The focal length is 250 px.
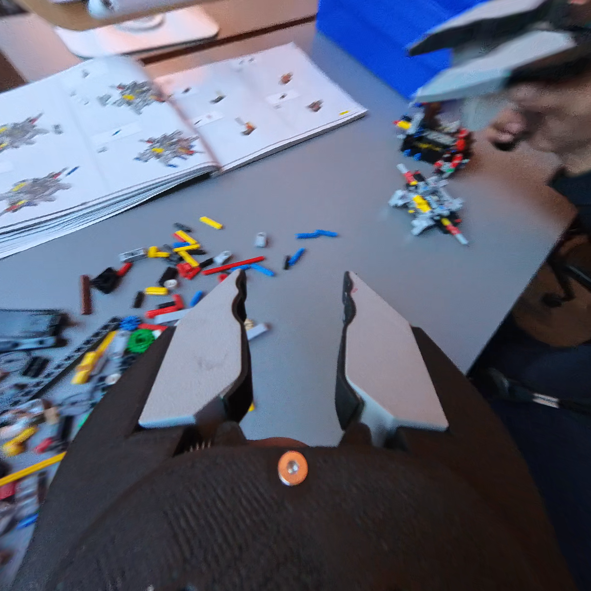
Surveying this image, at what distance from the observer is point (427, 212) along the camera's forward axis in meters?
0.298

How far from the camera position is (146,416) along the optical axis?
0.062 metres

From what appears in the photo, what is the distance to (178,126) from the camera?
0.982ft

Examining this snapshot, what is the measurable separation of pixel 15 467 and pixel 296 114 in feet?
1.536

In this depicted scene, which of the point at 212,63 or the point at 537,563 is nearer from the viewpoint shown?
the point at 537,563

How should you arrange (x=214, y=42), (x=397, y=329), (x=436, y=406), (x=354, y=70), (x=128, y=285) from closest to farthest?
(x=436, y=406)
(x=397, y=329)
(x=128, y=285)
(x=214, y=42)
(x=354, y=70)

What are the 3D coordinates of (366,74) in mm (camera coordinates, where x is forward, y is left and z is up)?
(439, -125, 392)

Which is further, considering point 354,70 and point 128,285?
point 354,70

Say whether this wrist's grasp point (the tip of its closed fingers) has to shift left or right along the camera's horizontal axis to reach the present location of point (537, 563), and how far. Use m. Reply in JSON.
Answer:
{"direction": "right", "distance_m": 0.041}

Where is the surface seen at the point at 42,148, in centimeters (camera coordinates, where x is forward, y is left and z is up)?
(27.3, 27.8, 16.2)

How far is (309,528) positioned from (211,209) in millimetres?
292

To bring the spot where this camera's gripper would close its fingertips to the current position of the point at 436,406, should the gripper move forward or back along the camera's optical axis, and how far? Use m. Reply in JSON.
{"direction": "back", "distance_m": 0.087}

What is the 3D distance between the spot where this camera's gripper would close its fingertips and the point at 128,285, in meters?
0.176

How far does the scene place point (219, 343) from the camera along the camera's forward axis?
8.4 centimetres

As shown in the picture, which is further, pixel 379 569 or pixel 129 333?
pixel 129 333

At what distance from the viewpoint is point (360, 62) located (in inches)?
17.78

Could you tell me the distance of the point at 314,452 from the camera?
5.2 cm

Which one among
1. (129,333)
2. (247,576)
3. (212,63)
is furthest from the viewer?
(212,63)

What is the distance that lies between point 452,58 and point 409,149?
122mm

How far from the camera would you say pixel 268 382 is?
21.8 cm

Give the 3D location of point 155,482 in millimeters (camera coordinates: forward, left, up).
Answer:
(48, 27, -36)

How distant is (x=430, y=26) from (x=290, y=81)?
0.204 metres

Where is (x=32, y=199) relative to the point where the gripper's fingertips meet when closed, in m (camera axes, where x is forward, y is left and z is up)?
(0.097, 0.265, 0.082)

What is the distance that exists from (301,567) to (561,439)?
12.08 inches

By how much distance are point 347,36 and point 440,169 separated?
31.7 cm

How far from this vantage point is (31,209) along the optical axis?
0.245 metres

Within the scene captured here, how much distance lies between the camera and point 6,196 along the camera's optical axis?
0.814ft
